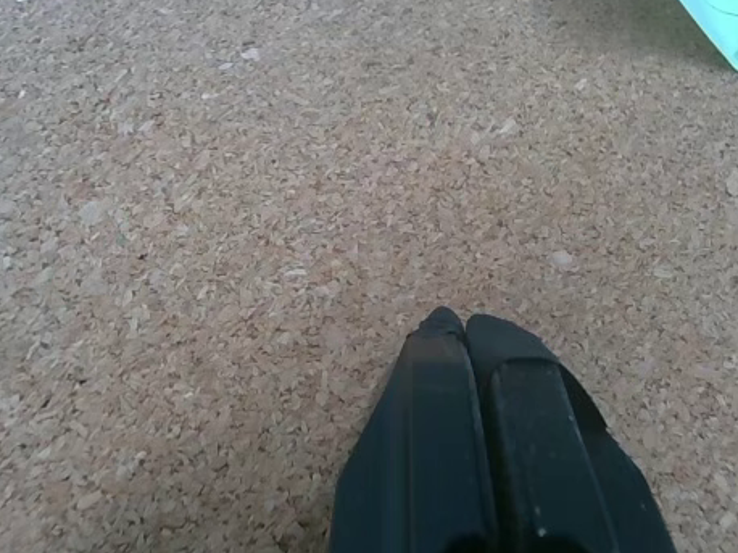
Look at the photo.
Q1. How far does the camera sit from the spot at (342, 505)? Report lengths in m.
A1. 0.067 m

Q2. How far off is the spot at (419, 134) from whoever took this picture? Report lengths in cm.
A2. 13.3 cm

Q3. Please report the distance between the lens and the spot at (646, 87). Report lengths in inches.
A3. 5.7 in

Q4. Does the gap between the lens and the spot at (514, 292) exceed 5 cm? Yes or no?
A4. yes

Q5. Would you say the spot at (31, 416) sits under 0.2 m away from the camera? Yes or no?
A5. yes

